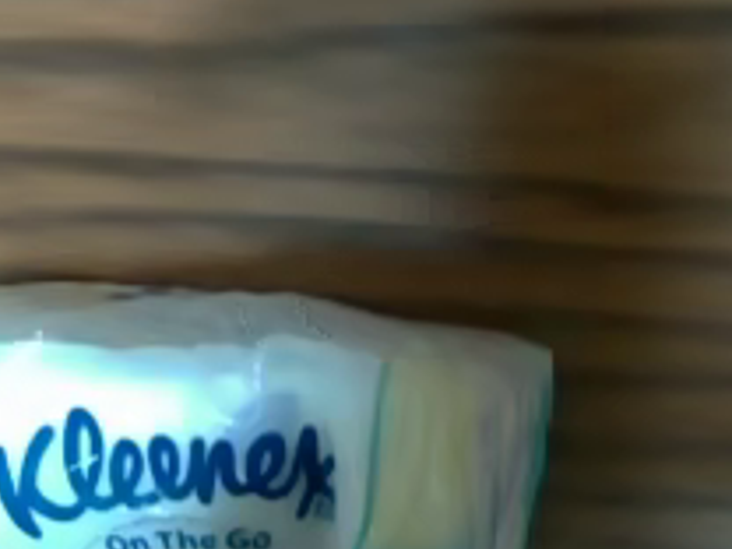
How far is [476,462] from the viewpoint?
0.086 meters

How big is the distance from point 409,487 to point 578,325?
2.3 cm

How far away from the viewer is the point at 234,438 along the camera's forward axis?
86mm

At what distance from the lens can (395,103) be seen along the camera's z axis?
0.098 m

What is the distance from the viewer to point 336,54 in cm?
9.9

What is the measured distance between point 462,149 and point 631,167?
0.046ft

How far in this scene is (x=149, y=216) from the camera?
0.106 m

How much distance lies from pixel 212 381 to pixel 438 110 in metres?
0.030

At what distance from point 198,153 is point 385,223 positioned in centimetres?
1.8

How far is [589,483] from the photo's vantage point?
10.1cm

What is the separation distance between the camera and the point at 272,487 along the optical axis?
0.280 ft

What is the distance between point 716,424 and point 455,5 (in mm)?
42

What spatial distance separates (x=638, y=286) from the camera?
9.6 centimetres

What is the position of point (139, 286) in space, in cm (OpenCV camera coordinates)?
(-2.1, 0.1, 10.5)

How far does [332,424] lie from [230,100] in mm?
33

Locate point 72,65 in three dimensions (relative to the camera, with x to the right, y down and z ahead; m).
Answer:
(-0.026, -0.019, 0.105)

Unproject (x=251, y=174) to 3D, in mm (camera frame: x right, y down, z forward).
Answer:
(-10, -9, 103)

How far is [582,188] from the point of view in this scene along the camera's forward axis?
96 millimetres
